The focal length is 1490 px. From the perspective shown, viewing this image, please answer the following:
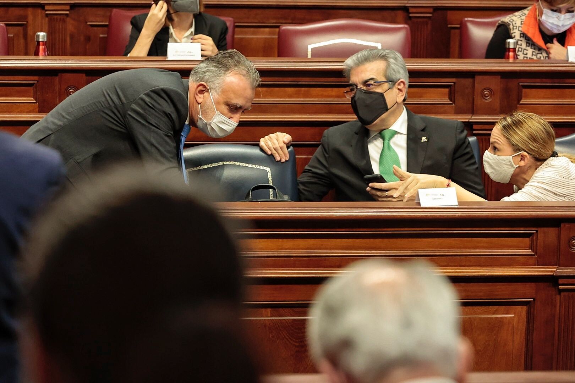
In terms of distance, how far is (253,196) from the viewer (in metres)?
5.45

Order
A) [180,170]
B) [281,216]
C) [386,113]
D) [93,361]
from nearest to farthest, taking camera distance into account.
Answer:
[93,361], [281,216], [180,170], [386,113]

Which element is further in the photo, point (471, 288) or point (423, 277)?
point (471, 288)

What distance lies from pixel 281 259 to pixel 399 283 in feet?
9.62

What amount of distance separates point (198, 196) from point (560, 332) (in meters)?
3.27

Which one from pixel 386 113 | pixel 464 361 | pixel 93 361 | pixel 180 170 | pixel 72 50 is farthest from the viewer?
pixel 72 50

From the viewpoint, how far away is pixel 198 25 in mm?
7746

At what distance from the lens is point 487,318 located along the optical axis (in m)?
4.12

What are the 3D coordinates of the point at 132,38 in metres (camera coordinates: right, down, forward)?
(-0.79, -0.79, 7.65)

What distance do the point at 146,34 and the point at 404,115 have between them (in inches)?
68.8

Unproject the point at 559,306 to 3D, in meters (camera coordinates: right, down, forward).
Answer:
(0.76, 0.32, 4.16)

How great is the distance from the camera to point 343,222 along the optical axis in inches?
162

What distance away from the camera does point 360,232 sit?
163 inches

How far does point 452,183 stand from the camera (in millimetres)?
5535

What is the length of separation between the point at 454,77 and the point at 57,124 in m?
2.48

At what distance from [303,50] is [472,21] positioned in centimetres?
109

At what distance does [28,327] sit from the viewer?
980 mm

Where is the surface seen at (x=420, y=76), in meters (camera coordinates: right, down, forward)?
(0.61, -0.52, 6.76)

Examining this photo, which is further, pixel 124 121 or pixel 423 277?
pixel 124 121

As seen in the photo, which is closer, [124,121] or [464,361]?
[464,361]

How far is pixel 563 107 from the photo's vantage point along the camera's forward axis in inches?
267

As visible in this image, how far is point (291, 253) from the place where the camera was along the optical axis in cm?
412

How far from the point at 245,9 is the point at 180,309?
8270 mm
